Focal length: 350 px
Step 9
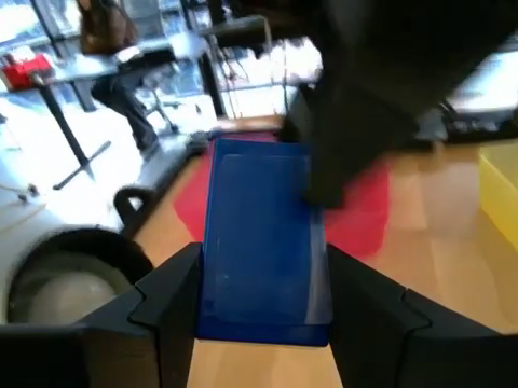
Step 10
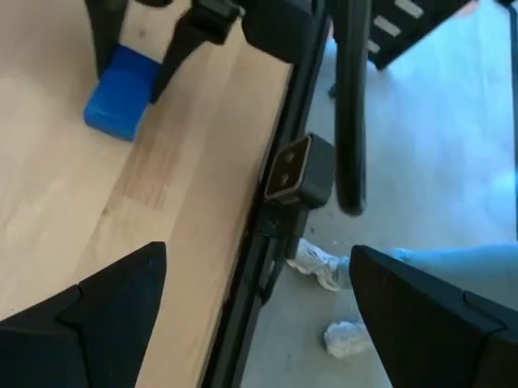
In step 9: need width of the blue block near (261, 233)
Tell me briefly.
That'd be about 3.4 centimetres.
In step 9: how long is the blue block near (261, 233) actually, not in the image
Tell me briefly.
Roughly 6.1 centimetres.
